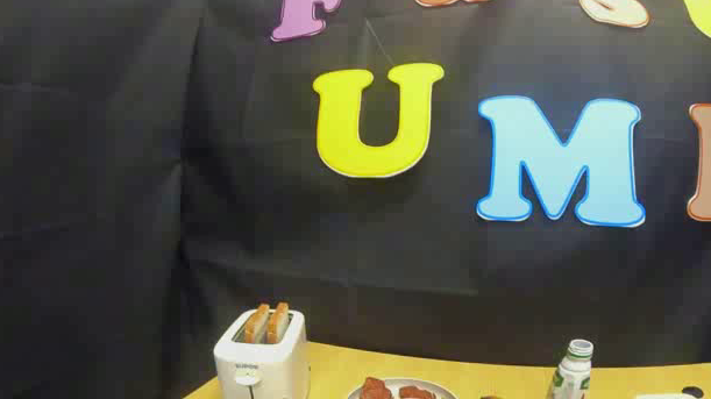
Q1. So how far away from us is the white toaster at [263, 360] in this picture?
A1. Approximately 43.9 cm

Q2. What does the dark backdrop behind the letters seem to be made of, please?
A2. It seems to be made of black fabric.

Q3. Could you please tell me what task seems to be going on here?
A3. Preparing food, perhaps making toast

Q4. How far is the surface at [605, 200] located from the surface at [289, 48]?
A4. Approximately 82.6 cm

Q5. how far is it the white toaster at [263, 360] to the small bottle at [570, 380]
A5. Approximately 42.8 cm

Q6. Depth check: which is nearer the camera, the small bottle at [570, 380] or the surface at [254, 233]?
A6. The small bottle at [570, 380]

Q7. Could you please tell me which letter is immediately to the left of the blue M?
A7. The yellow U

